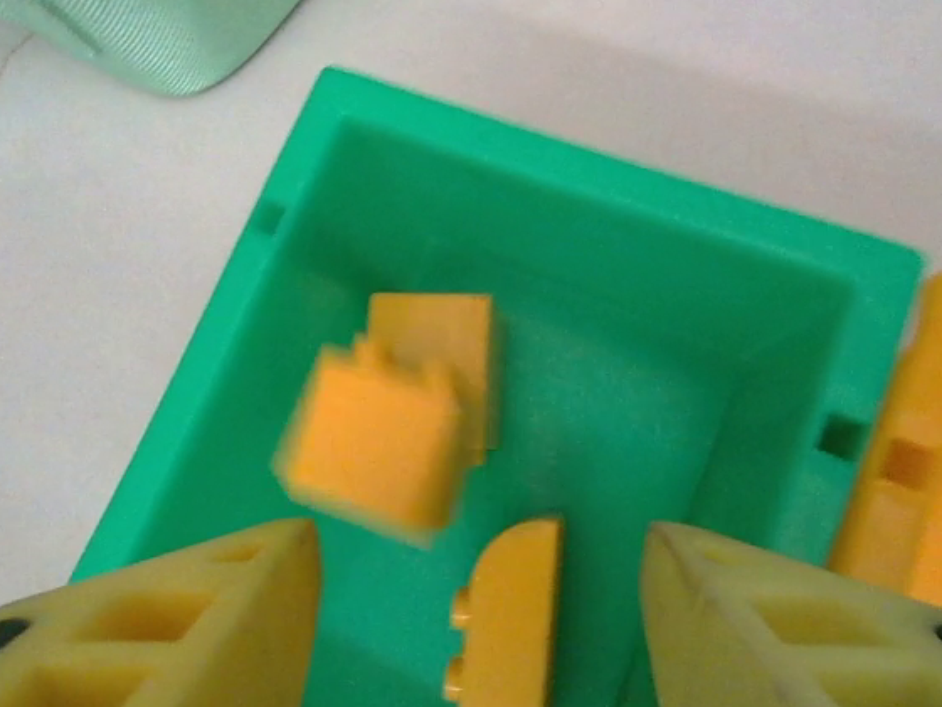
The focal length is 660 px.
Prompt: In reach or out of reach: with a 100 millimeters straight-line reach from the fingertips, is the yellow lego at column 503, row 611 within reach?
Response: Yes.

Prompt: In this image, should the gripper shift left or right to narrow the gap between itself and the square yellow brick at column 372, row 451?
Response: Left.

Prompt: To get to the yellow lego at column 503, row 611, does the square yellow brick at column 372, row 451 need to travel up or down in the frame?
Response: Down.

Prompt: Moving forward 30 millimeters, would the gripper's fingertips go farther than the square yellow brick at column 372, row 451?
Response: No.

